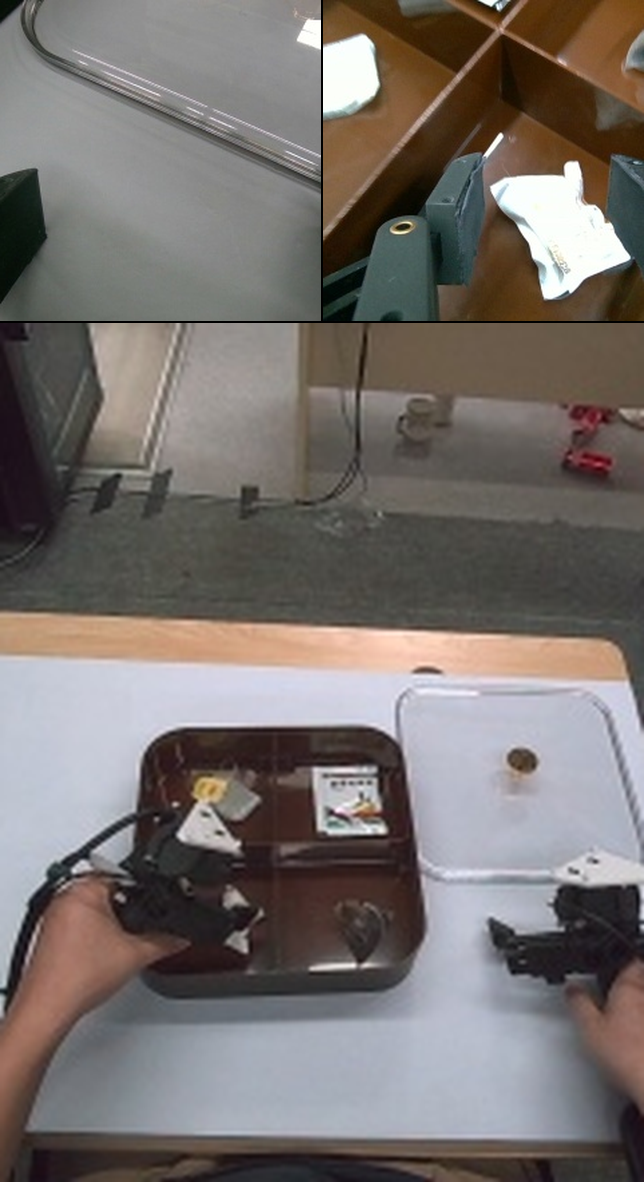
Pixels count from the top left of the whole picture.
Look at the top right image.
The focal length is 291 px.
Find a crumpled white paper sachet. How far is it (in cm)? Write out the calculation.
Position in the image: (558, 226)
Opposite edges: (530, 175), (586, 277)
Span in the image = sqrt((586 - 530)^2 + (277 - 175)^2) = 116 px
Physical span ≈ 4.5 cm
Distance = focal length * physical span / span in the image = 291 * 4.5 / 116 = 11.3 cm
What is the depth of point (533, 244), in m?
0.116
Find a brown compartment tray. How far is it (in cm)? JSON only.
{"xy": [438, 134], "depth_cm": 10.7}
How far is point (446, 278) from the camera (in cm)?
7.1
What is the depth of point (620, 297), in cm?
12.3
